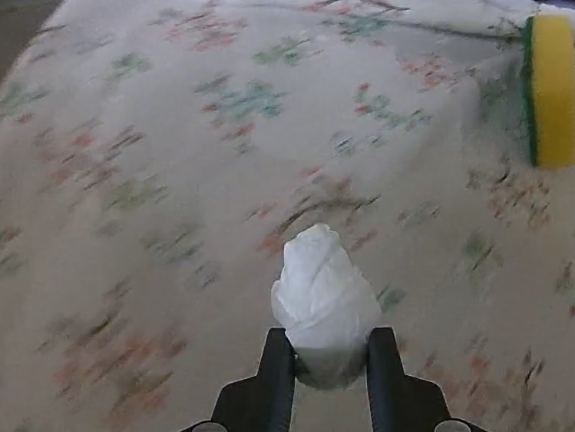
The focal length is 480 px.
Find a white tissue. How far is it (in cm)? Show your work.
Position in the image: (328, 309)
Edges: (284, 328), (369, 286)
Apparent size = √((369 - 284)² + (328 - 286)²) = 95 px
True size ≈ 2.2 cm
Distance from the camera = focal length · true size / apparent size = 480 · 2.2 / 95 = 11.1 cm
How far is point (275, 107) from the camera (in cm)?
23.9
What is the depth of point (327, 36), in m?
0.282
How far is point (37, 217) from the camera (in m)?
0.180
